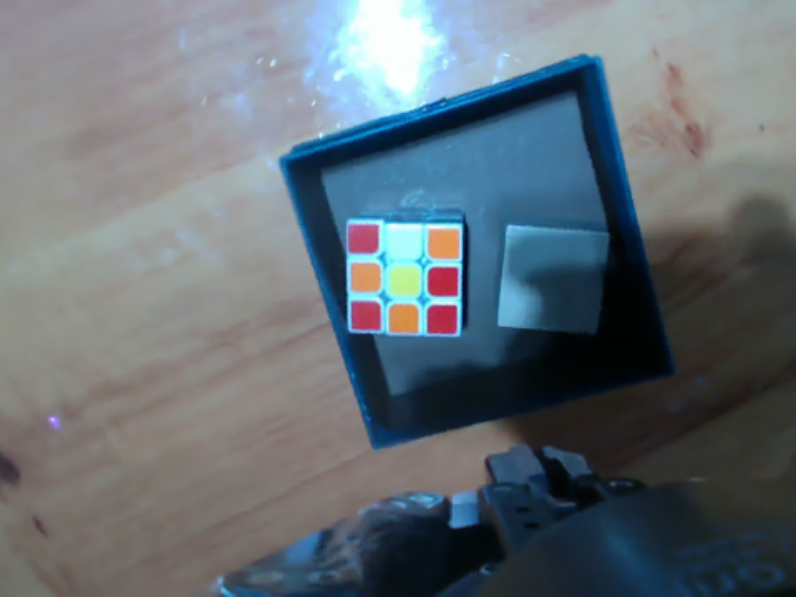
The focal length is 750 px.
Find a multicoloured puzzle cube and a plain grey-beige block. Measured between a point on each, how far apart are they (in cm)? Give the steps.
Multicoloured puzzle cube: pixel (405, 277), depth ≈ 35.6 cm
Plain grey-beige block: pixel (554, 277), depth ≈ 35.8 cm
Offset in the image plane ≈ 7.1 cm
Depth offset = 35.8 − 35.6 = 0.2 cm
Total distance = √(offset in the image plane² + depth offset²) = √(7.1² + 0.2²) = 7.1 cm
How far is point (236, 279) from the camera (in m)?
0.43
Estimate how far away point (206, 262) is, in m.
0.42
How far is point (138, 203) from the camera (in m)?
0.42
